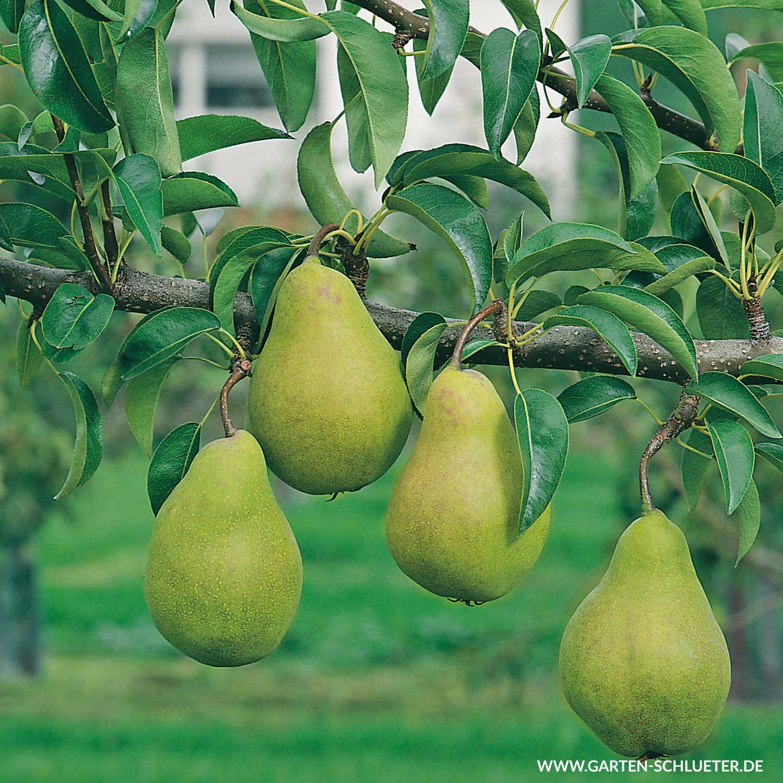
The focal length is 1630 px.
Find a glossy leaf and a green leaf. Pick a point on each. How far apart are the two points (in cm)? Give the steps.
Glossy leaf: pixel (576, 251), depth ≈ 70.6 cm
Green leaf: pixel (376, 86), depth ≈ 70.0 cm
Difference in the image plane ≈ 11.2 cm
Depth difference = 70.6 - 70.0 = 0.6 cm
Distance = √(difference in the image plane² + depth difference²) = √(11.2² + 0.6²) = 11.2 cm
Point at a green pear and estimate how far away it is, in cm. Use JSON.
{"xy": [647, 648], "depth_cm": 69.1}
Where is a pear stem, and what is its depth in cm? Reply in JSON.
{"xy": [662, 439], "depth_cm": 72.4}
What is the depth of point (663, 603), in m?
0.72
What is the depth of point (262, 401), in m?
0.70
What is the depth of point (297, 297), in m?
0.71
